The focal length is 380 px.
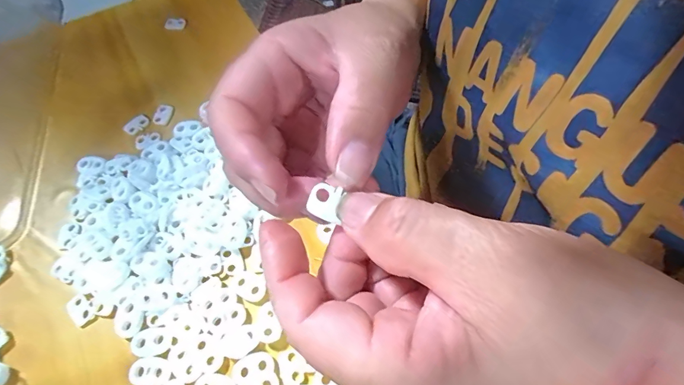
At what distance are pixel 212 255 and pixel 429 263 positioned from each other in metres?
0.17

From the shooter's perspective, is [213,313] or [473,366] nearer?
[473,366]

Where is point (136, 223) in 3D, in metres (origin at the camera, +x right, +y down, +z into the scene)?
(-0.134, 0.020, 0.245)

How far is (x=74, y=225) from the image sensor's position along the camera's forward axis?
0.847 ft

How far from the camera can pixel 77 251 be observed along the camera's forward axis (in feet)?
0.81

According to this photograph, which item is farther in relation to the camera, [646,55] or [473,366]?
[646,55]

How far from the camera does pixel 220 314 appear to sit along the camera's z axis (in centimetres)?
22.4

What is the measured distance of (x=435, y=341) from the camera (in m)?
0.10

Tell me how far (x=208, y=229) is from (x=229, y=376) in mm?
88

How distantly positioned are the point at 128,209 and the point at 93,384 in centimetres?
10.5

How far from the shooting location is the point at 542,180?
166mm

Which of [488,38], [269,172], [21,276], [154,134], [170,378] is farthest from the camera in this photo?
[154,134]

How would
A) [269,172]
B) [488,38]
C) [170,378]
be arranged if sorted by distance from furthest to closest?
[170,378], [488,38], [269,172]

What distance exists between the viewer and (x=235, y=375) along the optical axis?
210 millimetres

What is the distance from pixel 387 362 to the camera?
10.1 centimetres

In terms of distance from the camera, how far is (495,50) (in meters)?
0.18

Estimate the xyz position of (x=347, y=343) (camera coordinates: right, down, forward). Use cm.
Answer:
(0.2, 4.3, 10.7)

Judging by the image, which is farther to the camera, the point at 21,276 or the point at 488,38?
the point at 21,276

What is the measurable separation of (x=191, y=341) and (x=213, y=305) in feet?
0.07

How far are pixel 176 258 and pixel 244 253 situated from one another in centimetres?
4.3

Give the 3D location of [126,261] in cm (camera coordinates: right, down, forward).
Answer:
(-13.4, 4.3, 23.5)

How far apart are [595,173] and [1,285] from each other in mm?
340

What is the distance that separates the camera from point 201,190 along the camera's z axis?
0.856 ft
